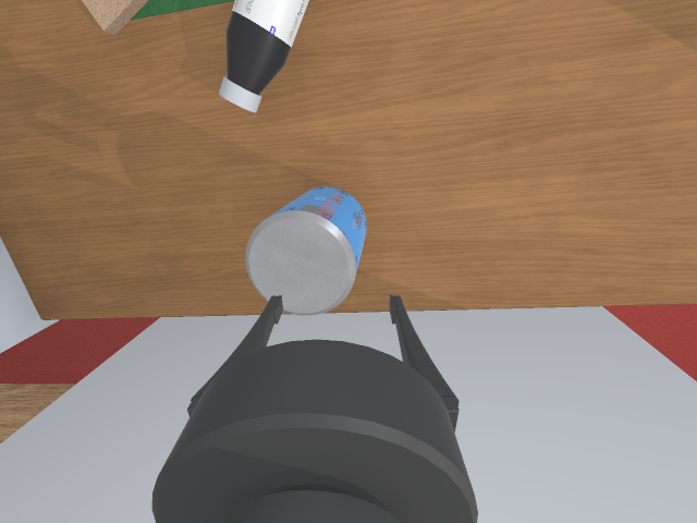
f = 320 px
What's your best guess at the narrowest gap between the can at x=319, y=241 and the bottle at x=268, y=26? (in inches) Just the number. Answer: 2.9
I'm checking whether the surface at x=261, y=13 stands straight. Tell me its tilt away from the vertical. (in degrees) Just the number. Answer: 76
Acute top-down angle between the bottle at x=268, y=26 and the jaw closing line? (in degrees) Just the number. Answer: 62
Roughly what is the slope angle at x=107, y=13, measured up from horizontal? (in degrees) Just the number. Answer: 0
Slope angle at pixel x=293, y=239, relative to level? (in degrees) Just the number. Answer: 0
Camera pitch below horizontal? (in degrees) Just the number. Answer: 68
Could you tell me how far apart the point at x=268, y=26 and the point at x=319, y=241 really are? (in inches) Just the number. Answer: 6.0
